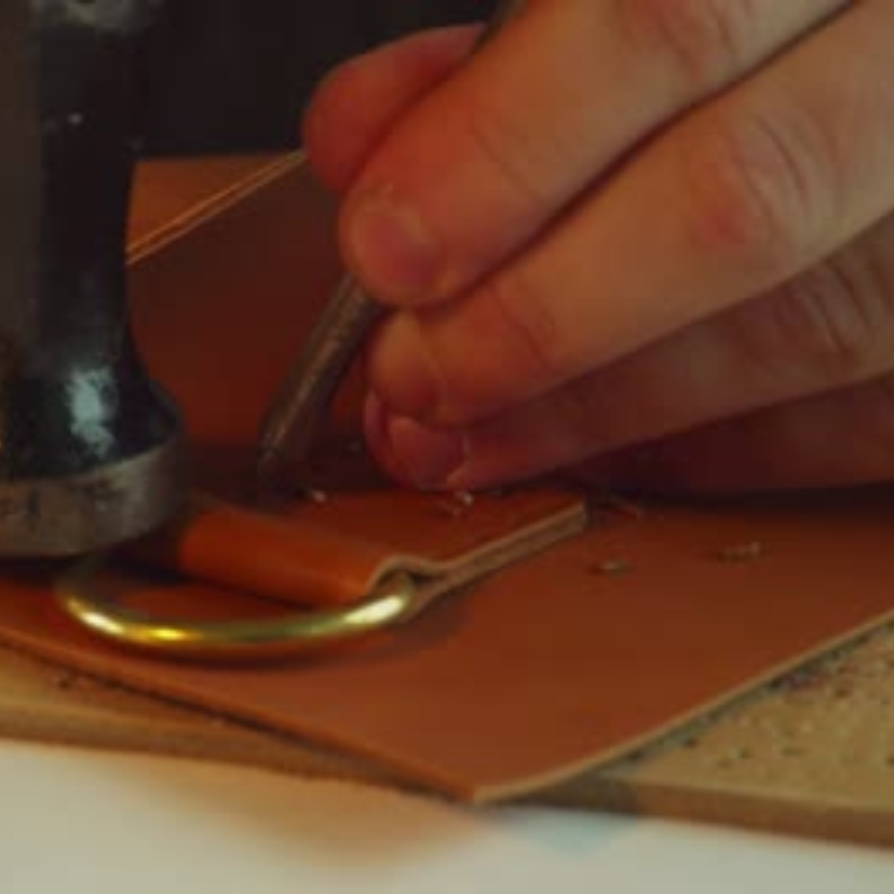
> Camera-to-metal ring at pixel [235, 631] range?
333 mm
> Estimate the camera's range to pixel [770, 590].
355 mm
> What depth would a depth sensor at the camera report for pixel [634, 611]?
350 mm
